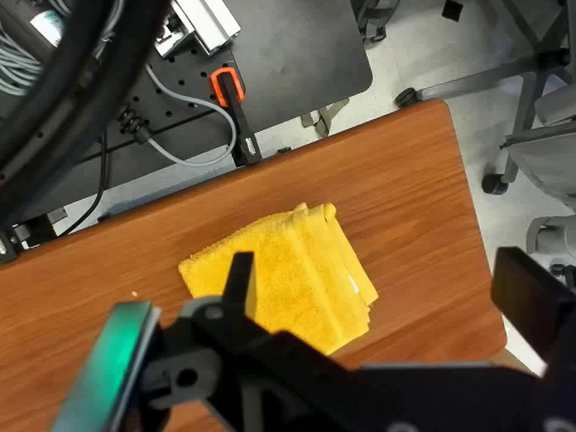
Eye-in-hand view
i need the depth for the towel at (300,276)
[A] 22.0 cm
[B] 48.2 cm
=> B
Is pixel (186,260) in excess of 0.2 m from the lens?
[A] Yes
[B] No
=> A
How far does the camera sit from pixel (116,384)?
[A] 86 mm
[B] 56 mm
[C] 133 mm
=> A
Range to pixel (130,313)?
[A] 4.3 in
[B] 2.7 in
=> A
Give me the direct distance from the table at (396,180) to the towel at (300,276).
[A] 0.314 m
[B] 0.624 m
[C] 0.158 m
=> C
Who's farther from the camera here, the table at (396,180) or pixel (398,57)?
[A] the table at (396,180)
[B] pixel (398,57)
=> B
